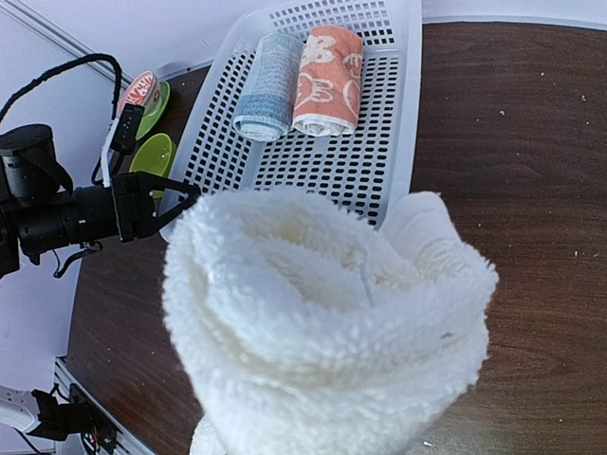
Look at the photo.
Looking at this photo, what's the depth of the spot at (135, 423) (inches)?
About 16.3 in.
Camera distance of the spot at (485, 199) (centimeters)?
The spot at (485, 199) sits about 29.1 cm away.
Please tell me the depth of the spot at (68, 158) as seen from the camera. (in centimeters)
Somewhere near 61.0 cm.
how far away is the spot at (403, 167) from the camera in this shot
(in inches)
Approximately 9.2 in.
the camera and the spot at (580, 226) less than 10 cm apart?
no
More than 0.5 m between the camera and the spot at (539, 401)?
no
